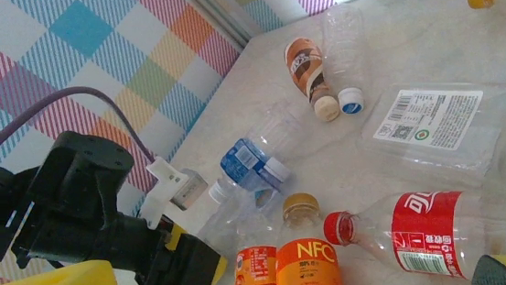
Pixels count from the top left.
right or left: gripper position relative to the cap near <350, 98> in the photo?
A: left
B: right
A
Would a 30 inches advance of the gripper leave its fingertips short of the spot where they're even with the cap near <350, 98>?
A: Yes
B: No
B
